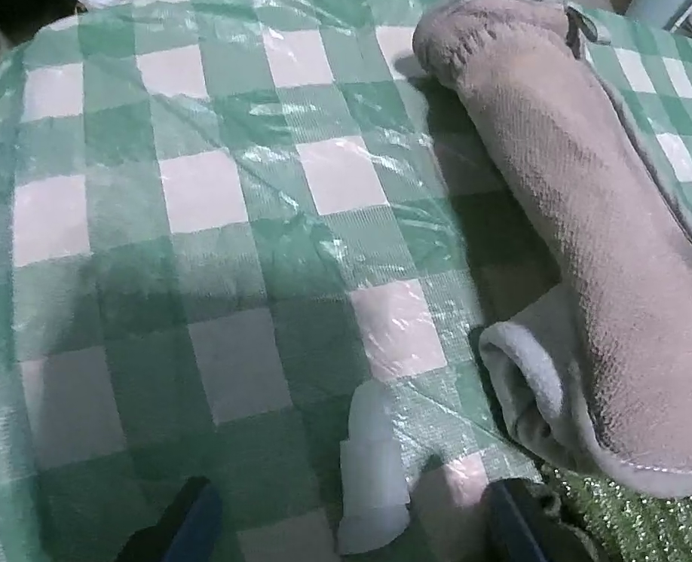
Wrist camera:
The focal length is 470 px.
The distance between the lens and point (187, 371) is 141 millimetres.
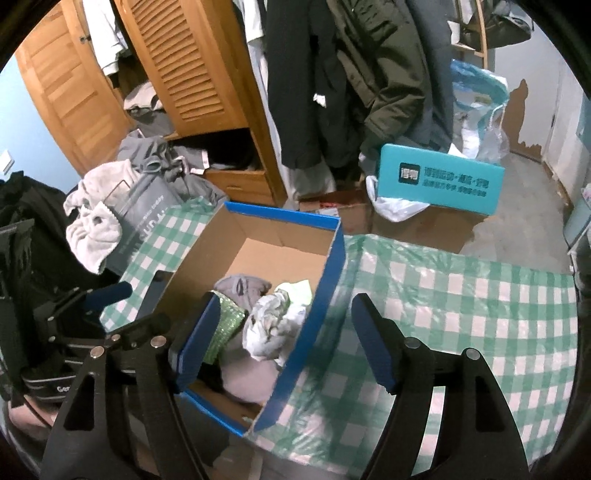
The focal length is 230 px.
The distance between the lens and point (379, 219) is 684 millimetres.
